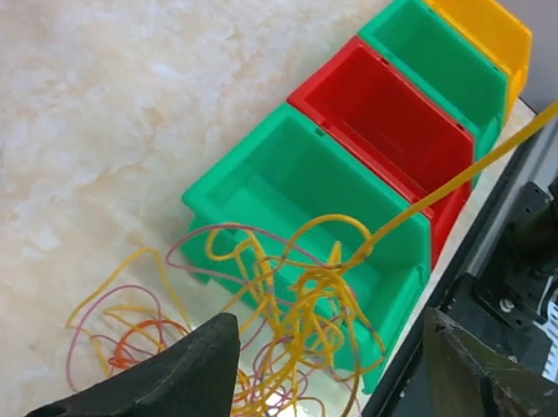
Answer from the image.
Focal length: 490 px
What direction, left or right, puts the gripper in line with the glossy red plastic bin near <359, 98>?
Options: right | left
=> right
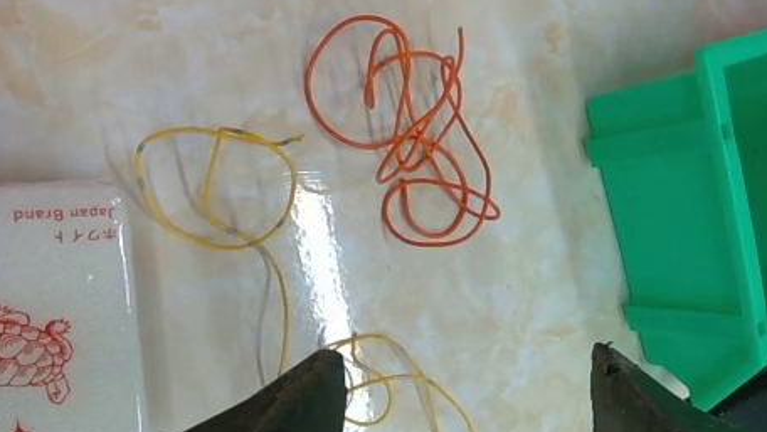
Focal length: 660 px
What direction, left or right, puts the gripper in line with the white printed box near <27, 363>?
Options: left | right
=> left
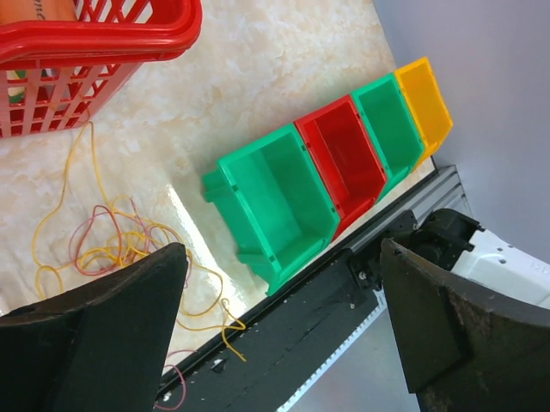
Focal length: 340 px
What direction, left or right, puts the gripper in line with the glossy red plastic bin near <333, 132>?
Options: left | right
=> right
